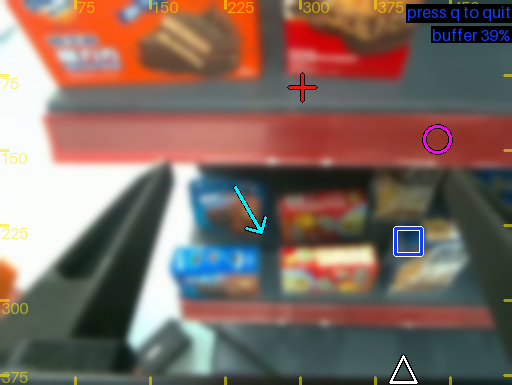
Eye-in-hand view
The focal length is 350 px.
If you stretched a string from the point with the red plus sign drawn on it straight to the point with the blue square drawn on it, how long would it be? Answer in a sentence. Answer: The point with the red plus sign drawn on it and the point with the blue square drawn on it sit about 29.9 centimetres from each other.
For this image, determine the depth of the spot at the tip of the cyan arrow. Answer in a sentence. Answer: The camera sees the spot at the tip of the cyan arrow at a depth of 65.7 centimetres.
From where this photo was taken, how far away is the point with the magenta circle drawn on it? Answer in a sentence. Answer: The point with the magenta circle drawn on it has a depth from the camera of 26.2 centimetres.
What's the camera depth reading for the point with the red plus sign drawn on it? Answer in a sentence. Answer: The distance from the camera to the point with the red plus sign drawn on it is 28.0 centimetres.
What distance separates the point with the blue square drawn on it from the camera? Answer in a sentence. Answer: The distance from the camera to the point with the blue square drawn on it is 46.8 centimetres.
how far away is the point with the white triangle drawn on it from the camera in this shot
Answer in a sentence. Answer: From the look of it, the point with the white triangle drawn on it is 87.1 centimetres from the camera.
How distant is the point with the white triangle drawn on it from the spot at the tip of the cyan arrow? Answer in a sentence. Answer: The estimated distance from the point with the white triangle drawn on it to the spot at the tip of the cyan arrow is 57.6 centimetres.
